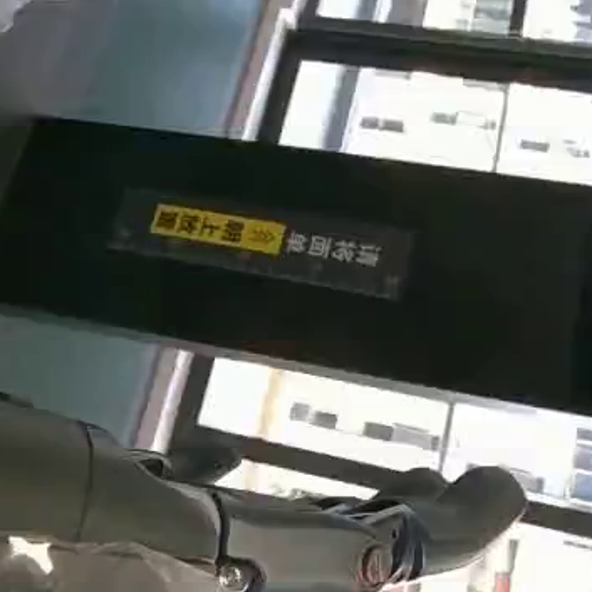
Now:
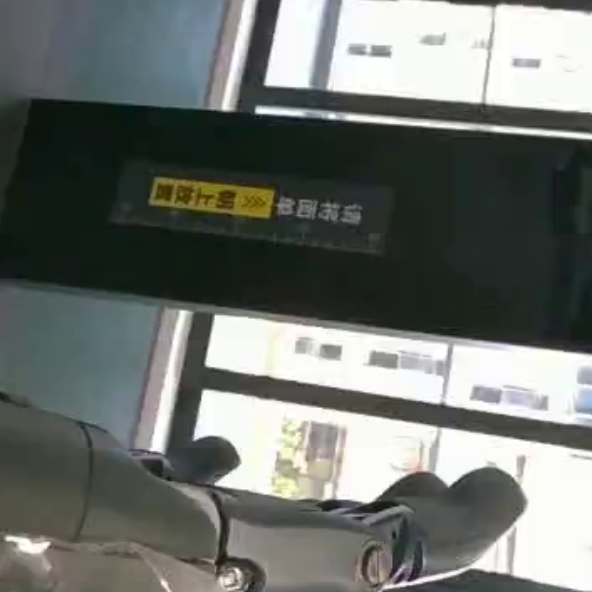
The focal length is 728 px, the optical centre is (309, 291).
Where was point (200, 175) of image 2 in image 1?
[208, 204]
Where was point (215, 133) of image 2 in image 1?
[229, 160]
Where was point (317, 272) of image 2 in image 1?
[325, 314]
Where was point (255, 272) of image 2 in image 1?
[258, 310]
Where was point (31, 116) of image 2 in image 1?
[33, 134]
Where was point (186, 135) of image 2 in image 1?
[198, 161]
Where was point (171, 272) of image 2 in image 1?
[166, 305]
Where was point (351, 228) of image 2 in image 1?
[366, 270]
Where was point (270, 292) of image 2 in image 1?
[273, 333]
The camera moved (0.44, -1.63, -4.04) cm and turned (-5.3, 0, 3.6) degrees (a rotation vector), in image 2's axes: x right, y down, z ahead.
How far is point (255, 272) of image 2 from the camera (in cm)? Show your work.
In image 1: (258, 310)
Lens distortion: small
With the camera's turn undone = (258, 310) rotated by (5.3, 0, -3.6) degrees = (257, 246)
Shift in y = 246 - 272 = -26 px
Pixels from centre = 246 - 291 = -45 px
Depth = (focal length × move down - pixels from centre × move ahead) / shift = (728 × (-1.63) - (-45) × (-4.04)) / (-26) = (-1186.64 - 181.8) / (-26) = -1368.44 / (-26) = 52.6 cm
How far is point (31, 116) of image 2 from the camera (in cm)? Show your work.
In image 1: (33, 134)
Lens distortion: small
With the camera's turn undone = (33, 134) rotated by (5.3, 0, -3.6) degrees = (15, 80)
Shift in y = 80 - 116 = -36 px
Pixels from centre = 80 - 291 = -211 px
Depth = (focal length × move down - pixels from centre × move ahead) / shift = (728 × (-1.63) - (-211) × (-4.04)) / (-36) = (-1186.64 - 852.44) / (-36) = -2039.08 / (-36) = 56.6 cm
